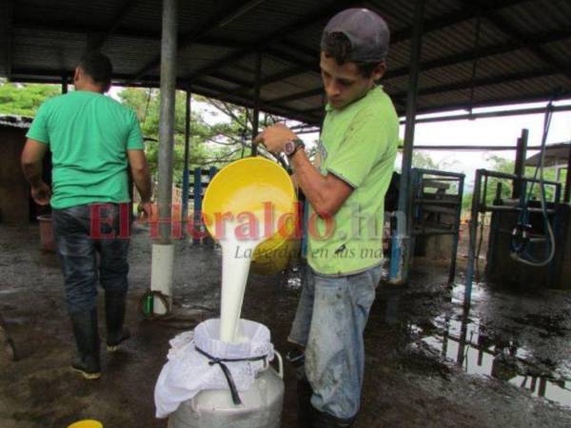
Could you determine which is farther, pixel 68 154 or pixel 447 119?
pixel 447 119

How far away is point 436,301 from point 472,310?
36 centimetres

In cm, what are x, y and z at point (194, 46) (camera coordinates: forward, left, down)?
(740, 166, -306)

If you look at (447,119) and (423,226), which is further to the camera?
(447,119)

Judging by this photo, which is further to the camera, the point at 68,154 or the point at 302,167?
the point at 68,154

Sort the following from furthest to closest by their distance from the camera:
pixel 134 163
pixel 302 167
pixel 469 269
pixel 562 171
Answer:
pixel 562 171
pixel 469 269
pixel 134 163
pixel 302 167

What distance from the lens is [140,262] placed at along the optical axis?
17.6 feet

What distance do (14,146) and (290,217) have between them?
9.48 m

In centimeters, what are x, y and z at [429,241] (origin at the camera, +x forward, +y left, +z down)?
(756, -269, 51)

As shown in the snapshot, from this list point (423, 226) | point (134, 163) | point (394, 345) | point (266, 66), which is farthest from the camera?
point (266, 66)

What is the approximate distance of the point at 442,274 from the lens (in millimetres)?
5895

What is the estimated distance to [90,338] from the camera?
7.39ft

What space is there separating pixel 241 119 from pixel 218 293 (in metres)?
13.7

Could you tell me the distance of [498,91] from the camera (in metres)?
7.31

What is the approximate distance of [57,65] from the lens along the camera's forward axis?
8406 millimetres

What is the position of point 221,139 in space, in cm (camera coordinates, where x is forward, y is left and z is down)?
(1722, 273, -317)

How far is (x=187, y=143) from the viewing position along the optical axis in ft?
32.3

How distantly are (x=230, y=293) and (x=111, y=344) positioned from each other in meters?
1.55

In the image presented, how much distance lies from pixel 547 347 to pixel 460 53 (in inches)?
174

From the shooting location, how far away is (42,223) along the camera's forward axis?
5.61m

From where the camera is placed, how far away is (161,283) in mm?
3264

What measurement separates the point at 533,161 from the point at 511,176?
21.9 feet

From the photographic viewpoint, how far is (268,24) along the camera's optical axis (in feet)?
20.6
